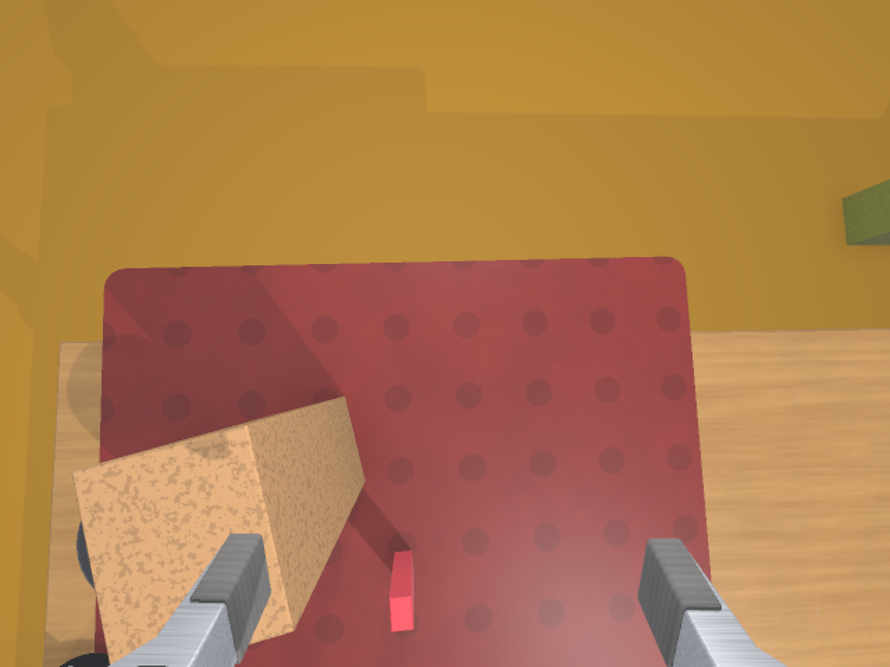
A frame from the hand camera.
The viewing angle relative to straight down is 6°.
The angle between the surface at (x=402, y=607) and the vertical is 90°.
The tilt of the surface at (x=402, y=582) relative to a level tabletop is 90°.
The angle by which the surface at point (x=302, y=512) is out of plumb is 0°.
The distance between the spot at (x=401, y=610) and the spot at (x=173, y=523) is 18.8cm.
